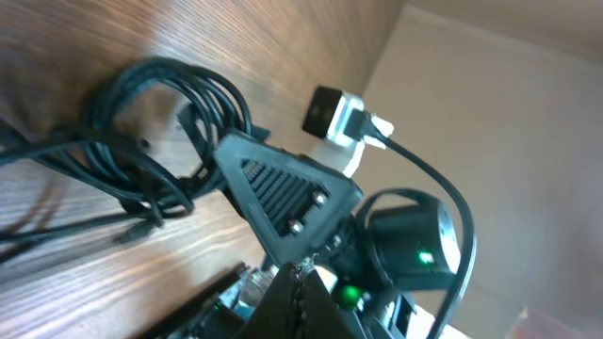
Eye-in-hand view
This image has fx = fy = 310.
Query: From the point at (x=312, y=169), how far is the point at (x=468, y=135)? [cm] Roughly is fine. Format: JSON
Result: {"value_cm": 79}
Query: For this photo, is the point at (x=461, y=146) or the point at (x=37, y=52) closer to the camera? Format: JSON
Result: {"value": "point at (x=37, y=52)"}
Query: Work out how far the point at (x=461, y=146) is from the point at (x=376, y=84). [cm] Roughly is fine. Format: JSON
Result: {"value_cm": 29}
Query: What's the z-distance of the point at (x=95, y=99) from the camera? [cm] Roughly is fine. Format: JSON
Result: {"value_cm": 19}
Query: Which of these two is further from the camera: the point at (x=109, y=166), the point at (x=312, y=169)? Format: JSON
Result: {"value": "point at (x=109, y=166)"}
